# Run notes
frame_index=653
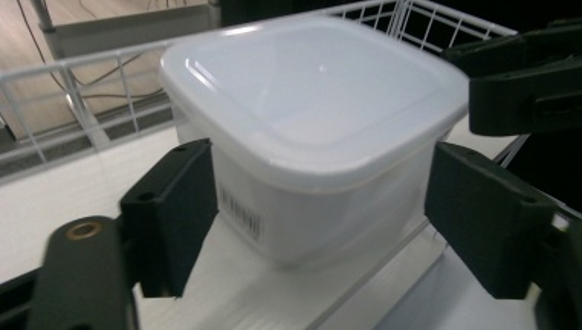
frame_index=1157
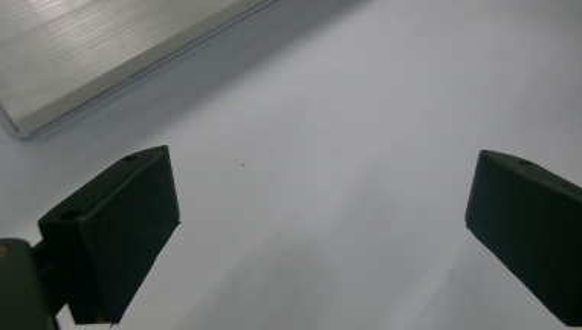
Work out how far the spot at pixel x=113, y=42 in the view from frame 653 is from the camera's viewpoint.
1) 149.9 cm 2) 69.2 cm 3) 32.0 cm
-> 1) 149.9 cm
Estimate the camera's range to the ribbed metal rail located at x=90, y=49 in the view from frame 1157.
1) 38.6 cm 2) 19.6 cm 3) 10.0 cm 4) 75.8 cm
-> 2) 19.6 cm
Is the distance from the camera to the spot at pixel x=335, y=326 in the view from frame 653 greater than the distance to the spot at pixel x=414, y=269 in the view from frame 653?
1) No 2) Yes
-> 1) No
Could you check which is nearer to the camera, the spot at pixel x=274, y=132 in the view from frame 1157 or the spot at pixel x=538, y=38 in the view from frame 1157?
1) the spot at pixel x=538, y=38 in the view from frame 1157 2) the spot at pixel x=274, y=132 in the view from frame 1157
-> 2) the spot at pixel x=274, y=132 in the view from frame 1157
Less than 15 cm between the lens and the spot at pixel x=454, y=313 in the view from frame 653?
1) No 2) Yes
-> 1) No
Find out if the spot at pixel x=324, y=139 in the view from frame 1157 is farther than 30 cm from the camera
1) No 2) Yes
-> 1) No
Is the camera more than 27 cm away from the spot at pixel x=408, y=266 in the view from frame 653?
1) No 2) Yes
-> 2) Yes
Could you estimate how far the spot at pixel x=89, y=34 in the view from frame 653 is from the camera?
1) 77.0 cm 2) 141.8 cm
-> 2) 141.8 cm
